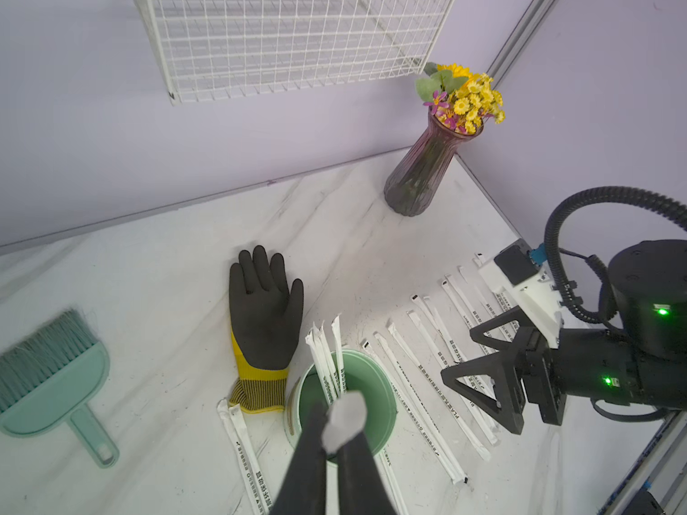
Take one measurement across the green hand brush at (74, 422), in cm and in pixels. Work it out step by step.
Real span ≈ 18.5 cm
Endpoints: (20, 342), (104, 467)
Span in pixels = √((104 − 20)² + (467 − 342)²) = 151 px
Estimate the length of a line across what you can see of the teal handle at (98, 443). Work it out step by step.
Real span ≈ 7.9 cm
Endpoints: (74, 410), (113, 464)
Span in pixels = √((113 − 74)² + (464 − 410)²) = 67 px
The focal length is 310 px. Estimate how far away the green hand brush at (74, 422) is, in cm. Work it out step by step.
Depth = focal length × real span / span in pixels = 310 × 18.5 / 151 = 38.0 cm
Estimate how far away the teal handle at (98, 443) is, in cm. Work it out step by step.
Depth = focal length × real span / span in pixels = 310 × 7.9 / 67 = 36.6 cm
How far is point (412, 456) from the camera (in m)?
0.44
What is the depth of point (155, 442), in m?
0.38
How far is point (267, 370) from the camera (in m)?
0.44
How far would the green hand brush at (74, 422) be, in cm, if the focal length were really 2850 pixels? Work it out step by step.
Depth = focal length × real span / span in pixels = 2850 × 18.5 / 151 = 349.2 cm
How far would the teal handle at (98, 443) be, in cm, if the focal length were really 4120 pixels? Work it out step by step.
Depth = focal length × real span / span in pixels = 4120 × 7.9 / 67 = 485.8 cm
